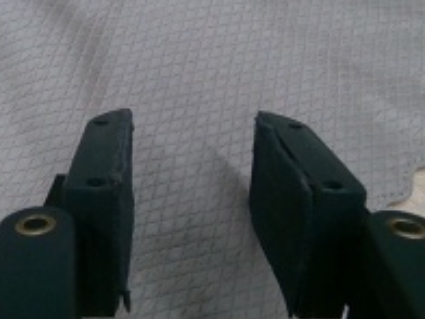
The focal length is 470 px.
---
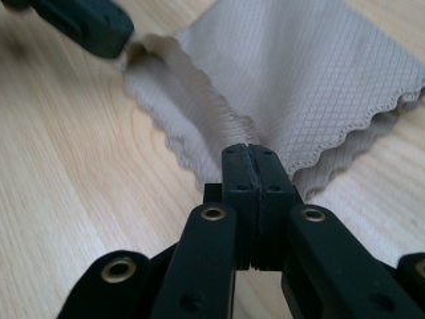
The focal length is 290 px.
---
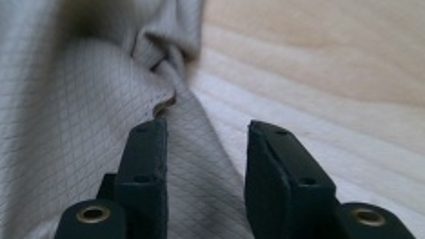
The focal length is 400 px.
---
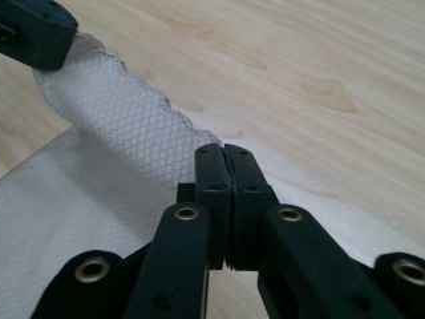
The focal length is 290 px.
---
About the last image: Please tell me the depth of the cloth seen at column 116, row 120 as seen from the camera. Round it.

11 cm

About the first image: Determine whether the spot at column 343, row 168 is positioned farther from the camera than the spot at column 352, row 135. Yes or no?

No

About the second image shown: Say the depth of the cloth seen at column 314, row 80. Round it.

12 cm

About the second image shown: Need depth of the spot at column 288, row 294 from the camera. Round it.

7 cm

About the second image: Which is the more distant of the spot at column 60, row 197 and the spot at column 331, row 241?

The spot at column 60, row 197

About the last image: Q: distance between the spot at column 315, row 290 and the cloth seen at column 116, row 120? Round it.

9 cm

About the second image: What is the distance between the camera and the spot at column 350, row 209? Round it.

12 cm

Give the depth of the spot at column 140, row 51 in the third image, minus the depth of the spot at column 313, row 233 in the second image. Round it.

8 cm

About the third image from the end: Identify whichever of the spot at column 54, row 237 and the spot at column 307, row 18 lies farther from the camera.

The spot at column 307, row 18

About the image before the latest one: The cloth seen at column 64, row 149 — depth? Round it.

12 cm

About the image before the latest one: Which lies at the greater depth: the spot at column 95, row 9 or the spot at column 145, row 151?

The spot at column 95, row 9

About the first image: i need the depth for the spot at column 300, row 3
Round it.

14 cm

